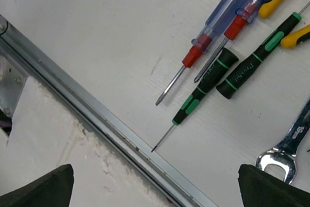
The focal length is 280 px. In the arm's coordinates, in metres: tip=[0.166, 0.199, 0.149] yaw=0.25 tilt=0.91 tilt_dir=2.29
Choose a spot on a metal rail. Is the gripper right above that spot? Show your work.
Metal rail: at (140, 147)
Spot straight below the gripper: (232, 141)
Gap right in the picture: about -0.116 m
Gap up in the picture: about -0.014 m
Picture right, in the arm's axes = (cos(yaw), sin(yaw)) = (cos(0.25), sin(0.25)) = (0.969, 0.247)
Picture up, in the arm's axes = (-sin(yaw), cos(yaw)) = (-0.247, 0.969)
Move = gap right * picture right + gap up * picture up = -0.116 * (0.969, 0.247) + (-0.014) * (-0.247, 0.969) = (-0.109, -0.042) m
Goal = tip + move = (0.166, 0.199) + (-0.109, -0.042) = (0.057, 0.157) m
Distance to move = sqrt((-0.109)^2 + (-0.042)^2) = 0.117 m
Lined up (within 0.02 m)? 0.117 >= 0.02, so no
